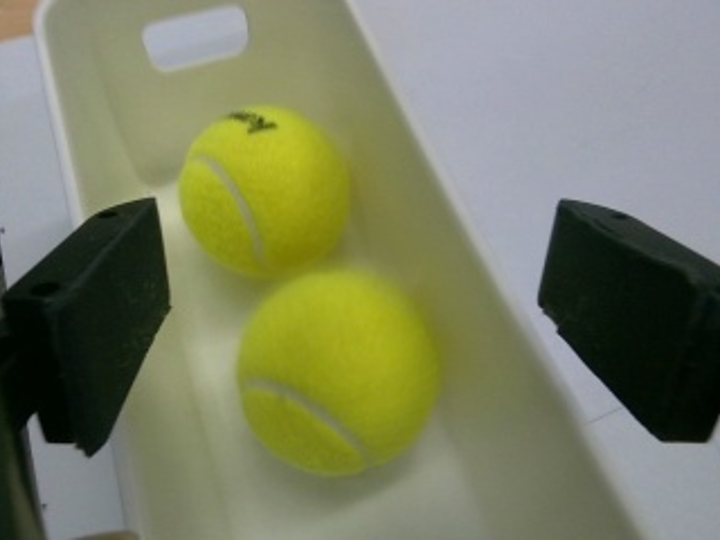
Question: What's nearer the camera in this picture, the white oblong plastic bin located at (509, 372) or pixel (230, 331)?
Answer: the white oblong plastic bin located at (509, 372)

Question: What's the distance between the white oblong plastic bin located at (509, 372) and pixel (230, 331)?
Answer: about 12.0 cm

Question: At what distance from the camera does pixel (694, 266) appear?
Answer: about 7.6 cm

Question: Of pixel (73, 257) and pixel (455, 410), is the latter farther from the camera?
Answer: yes

Question: Of pixel (313, 57) and pixel (568, 140), is the latter farther from the camera?
Answer: yes

Question: Range to pixel (676, 372)?
Answer: about 7.6 cm

